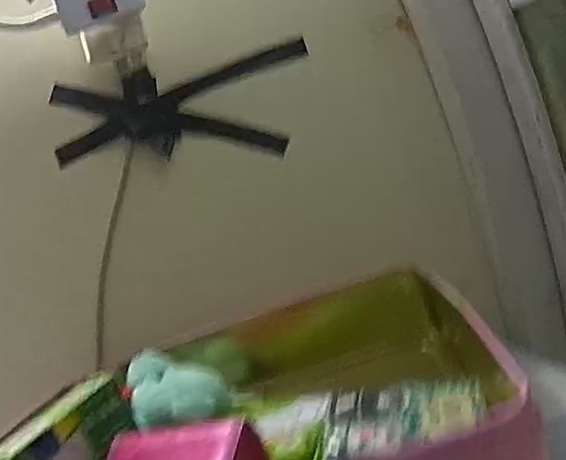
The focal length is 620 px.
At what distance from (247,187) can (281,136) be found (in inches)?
2.00

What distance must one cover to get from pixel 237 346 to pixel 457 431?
0.32 m

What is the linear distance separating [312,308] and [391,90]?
20.2 cm

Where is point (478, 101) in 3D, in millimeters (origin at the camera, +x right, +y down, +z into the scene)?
(160, -110, 497)

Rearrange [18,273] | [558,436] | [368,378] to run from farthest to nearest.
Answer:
[18,273], [368,378], [558,436]

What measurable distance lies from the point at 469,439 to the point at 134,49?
0.41m

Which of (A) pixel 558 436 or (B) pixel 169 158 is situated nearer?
(A) pixel 558 436

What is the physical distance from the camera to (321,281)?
0.53 metres

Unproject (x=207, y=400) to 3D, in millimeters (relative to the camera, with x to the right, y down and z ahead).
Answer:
(-48, 109, 391)

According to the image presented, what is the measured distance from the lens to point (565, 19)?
39.4 cm

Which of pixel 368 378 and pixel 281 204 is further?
pixel 281 204

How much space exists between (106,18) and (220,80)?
4.34 inches

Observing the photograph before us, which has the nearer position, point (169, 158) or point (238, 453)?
point (238, 453)

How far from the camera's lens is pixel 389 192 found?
0.53m

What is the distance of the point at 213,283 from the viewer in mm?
518

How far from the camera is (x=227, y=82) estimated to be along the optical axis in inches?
20.16

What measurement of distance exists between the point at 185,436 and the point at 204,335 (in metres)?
0.18

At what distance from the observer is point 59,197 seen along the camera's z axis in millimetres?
500

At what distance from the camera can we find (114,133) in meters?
0.50

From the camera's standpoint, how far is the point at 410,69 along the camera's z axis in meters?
0.53

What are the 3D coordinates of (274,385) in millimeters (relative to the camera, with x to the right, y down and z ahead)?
(-6, 118, 468)

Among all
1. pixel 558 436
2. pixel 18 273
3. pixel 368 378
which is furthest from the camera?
pixel 18 273

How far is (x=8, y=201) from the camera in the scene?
494 millimetres
